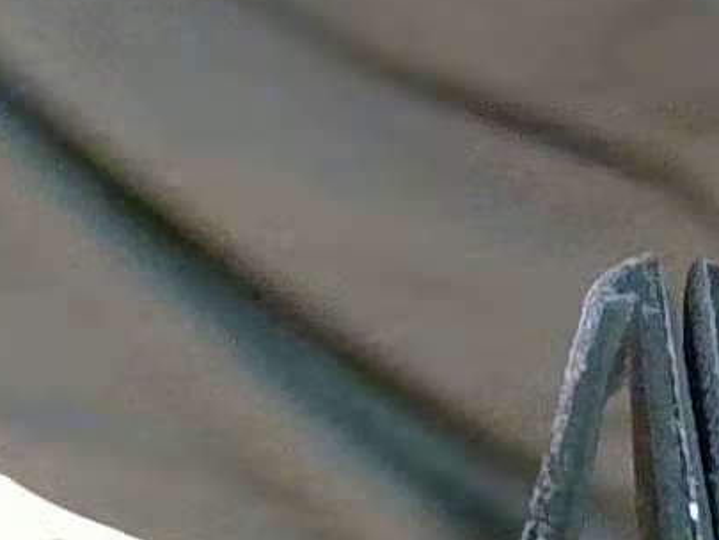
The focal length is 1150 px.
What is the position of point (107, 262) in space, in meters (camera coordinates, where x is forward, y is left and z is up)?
(0.204, 0.041, 0.001)

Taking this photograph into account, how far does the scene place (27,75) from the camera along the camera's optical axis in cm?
19.3

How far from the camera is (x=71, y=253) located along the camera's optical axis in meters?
0.208

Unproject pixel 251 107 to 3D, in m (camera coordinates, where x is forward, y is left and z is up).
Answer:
(0.181, 0.016, 0.024)

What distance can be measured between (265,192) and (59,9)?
0.135ft

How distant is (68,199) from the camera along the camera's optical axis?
0.661 ft

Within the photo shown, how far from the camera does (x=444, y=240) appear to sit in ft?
0.584

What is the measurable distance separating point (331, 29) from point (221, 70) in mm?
19

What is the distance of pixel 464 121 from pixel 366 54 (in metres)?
0.017

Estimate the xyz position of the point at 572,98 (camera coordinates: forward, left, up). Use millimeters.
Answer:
(164, -31, 24)

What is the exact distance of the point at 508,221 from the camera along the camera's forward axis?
17.4 cm

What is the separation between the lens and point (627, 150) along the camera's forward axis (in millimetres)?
164

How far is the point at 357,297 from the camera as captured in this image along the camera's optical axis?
188 mm

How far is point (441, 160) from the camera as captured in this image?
0.175 metres

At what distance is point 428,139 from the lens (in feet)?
0.572
